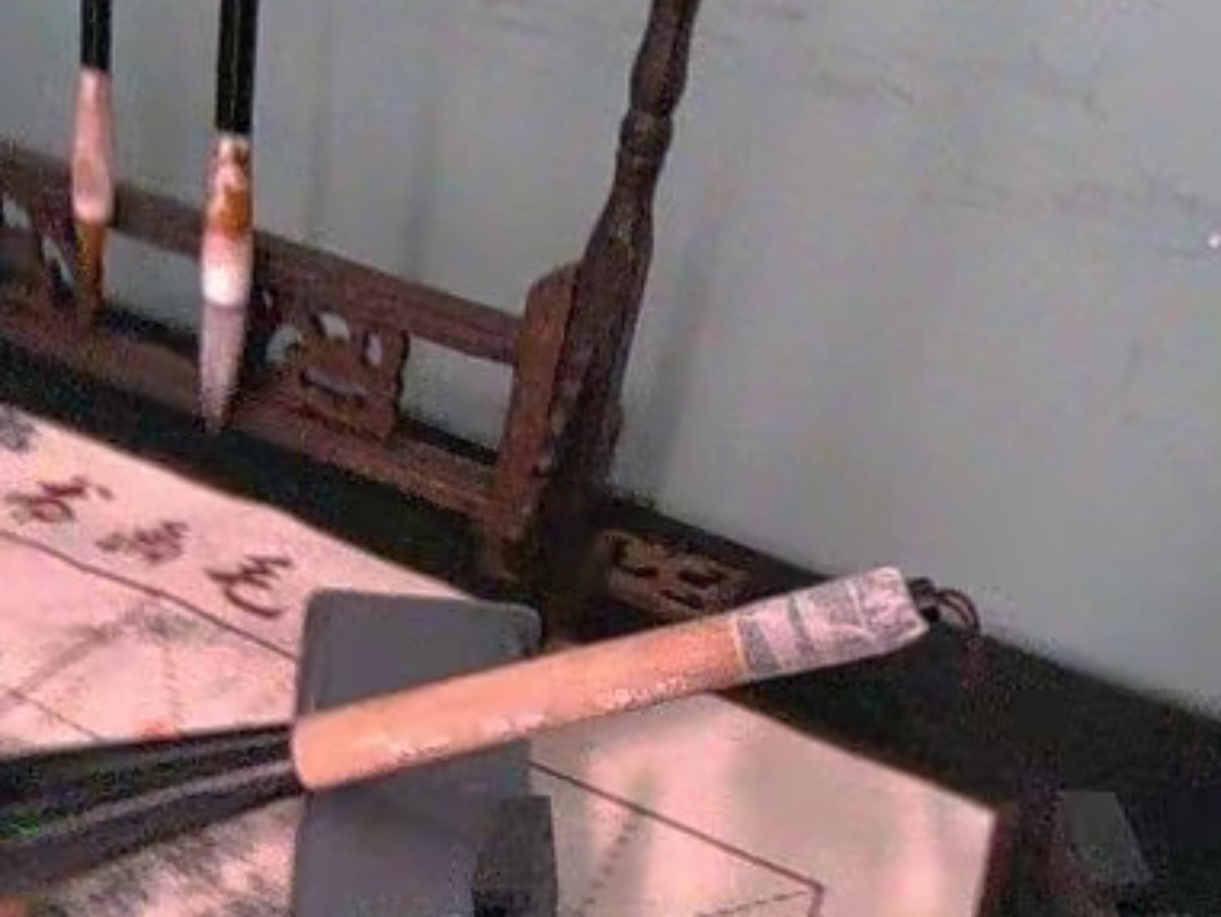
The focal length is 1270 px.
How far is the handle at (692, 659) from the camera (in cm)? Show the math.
True size ≈ 11.2 cm
Edges: (297, 758), (916, 603)
Apparent size = √((916 − 297)² + (758 − 603)²) = 638 px
Distance from the camera = focal length × true size ÷ apparent size = 1270 × 11.2 ÷ 638 = 22.3 cm
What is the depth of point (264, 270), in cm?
33.0
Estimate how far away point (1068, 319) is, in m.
0.399
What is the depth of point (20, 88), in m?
0.490
